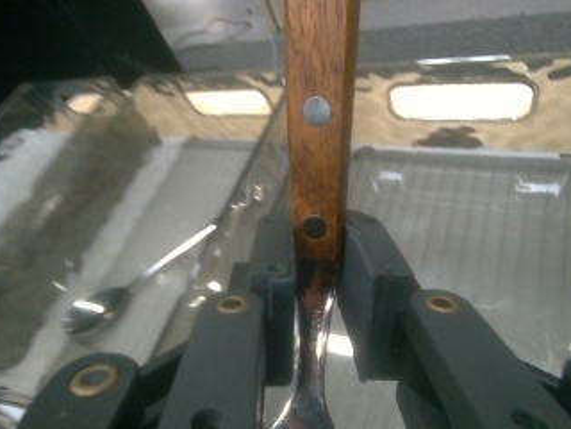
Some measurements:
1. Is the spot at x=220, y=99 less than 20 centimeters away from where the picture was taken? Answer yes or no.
no
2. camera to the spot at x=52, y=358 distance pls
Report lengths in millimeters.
300 millimeters
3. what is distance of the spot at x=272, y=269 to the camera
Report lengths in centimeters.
7.5 centimeters
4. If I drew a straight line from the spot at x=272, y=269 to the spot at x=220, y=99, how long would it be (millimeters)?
278 millimeters
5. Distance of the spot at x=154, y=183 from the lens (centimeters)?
37.1 centimeters
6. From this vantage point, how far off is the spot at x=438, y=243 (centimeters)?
24.8 centimeters
